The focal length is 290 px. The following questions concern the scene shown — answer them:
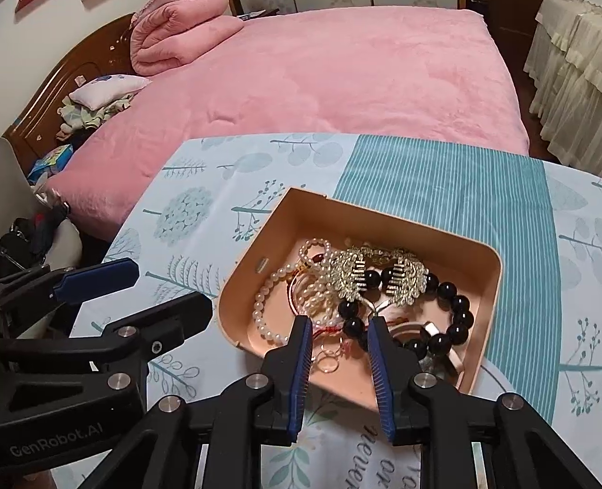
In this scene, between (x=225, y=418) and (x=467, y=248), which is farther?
(x=467, y=248)

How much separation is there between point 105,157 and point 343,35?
1.145 meters

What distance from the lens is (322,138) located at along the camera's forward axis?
16.38 inches

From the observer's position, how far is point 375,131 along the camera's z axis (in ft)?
1.997

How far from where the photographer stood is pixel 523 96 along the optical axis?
1.574 metres

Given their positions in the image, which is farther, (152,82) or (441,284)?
(152,82)

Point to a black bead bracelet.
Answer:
(459,314)

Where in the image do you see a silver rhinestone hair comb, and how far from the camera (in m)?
(349, 272), 0.256 m

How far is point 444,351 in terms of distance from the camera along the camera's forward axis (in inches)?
7.47

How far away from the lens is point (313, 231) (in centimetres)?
32.1

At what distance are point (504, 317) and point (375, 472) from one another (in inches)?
7.02

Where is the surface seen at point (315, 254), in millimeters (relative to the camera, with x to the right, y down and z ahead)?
(15, 10, 305)

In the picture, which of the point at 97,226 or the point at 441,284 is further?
the point at 97,226

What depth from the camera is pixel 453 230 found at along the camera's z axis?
0.286m

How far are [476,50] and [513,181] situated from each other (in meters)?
0.964

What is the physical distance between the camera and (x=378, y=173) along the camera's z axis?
35.5cm

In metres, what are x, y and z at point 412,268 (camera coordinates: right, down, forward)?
(0.100, 0.021, 0.247)

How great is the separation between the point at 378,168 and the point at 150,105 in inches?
51.70

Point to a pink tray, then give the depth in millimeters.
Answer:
(492, 271), 208 millimeters

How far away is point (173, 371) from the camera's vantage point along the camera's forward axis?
27.5cm
